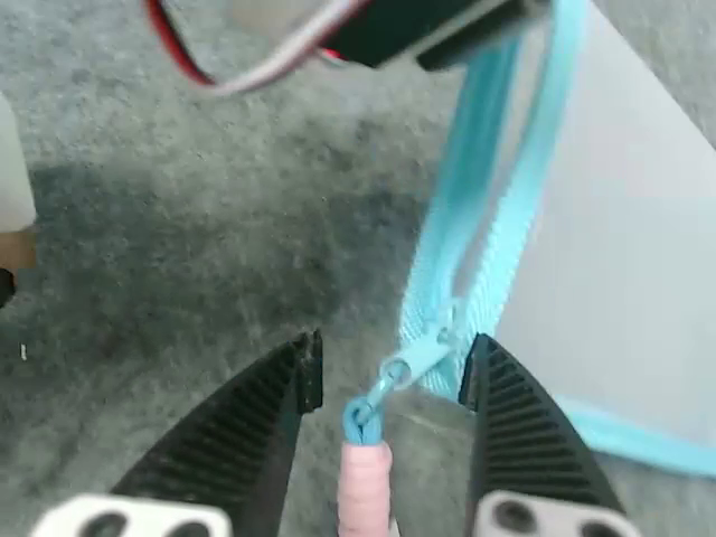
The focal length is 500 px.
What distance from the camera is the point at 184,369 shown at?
0.181 meters

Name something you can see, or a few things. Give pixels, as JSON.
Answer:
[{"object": "zipper track", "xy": [480, 190]}]

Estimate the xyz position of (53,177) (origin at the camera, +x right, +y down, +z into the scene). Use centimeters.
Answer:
(-11.5, -3.4, 18.5)

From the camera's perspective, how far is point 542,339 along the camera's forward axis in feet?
0.743

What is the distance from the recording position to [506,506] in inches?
2.95

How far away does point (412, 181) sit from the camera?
0.224 metres

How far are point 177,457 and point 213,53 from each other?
0.579 ft

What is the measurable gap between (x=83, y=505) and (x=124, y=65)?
18.0 centimetres

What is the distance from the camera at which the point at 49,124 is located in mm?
189

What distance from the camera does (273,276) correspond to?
19.8 centimetres

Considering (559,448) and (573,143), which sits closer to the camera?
(559,448)

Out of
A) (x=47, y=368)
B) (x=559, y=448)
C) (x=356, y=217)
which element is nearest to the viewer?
(x=559, y=448)

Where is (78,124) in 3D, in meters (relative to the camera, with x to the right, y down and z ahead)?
(-0.109, -0.055, 0.191)

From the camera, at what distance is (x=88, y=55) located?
0.197 metres

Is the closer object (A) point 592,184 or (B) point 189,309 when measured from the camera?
(B) point 189,309

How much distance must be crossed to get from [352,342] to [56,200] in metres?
0.121

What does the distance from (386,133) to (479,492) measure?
173mm

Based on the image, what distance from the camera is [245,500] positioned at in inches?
3.21
